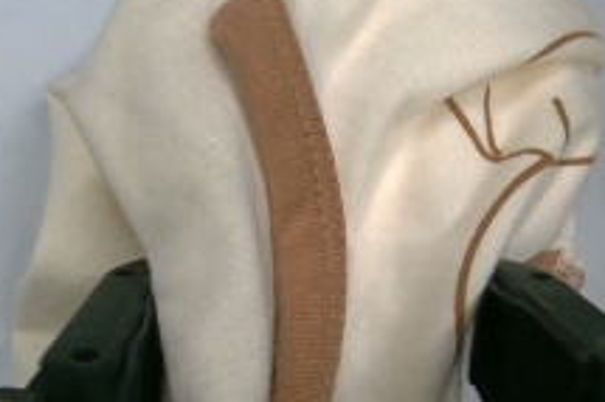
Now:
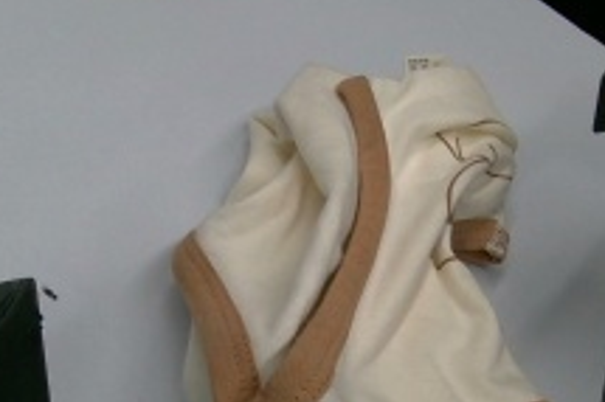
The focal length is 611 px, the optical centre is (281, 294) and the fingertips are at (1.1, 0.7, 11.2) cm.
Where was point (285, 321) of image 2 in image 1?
out of view
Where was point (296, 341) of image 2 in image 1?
out of view
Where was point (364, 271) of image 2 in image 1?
out of view
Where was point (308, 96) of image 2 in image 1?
[145, 74]
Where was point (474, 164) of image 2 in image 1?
[526, 177]
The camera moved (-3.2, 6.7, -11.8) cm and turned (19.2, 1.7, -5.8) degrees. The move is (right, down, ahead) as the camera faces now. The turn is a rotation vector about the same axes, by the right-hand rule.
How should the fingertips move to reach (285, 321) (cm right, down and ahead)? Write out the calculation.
Match in image 1: out of view, so can't triangulate
Depth ~ 15.8 cm
Right of the camera = (x - centre x) * depth / focal length = (285 - 281) * 15.8 / 611 = 0.1 cm
Down from the camera = (y - centre y) * depth / focal length = (321 - 294) * 15.8 / 611 = 0.7 cm
Offset = (right, down, depth) - fingertips = (0.1, 0.7, 15.8) - (1.1, 0.7, 11.2) = (-1.0, 0.0, 4.6) cm
Between the fingers? no
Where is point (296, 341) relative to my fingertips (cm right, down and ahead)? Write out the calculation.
Match in image 1: out of view, so can't triangulate
Depth ~ 15.1 cm
Right of the camera = (x - centre x) * depth / focal length = (296 - 281) * 15.1 / 611 = 0.4 cm
Down from the camera = (y - centre y) * depth / focal length = (341 - 294) * 15.1 / 611 = 1.2 cm
Offset = (right, down, depth) - fingertips = (0.4, 1.2, 15.1) - (1.1, 0.7, 11.2) = (-0.7, 0.5, 3.9) cm
Between the fingers? no
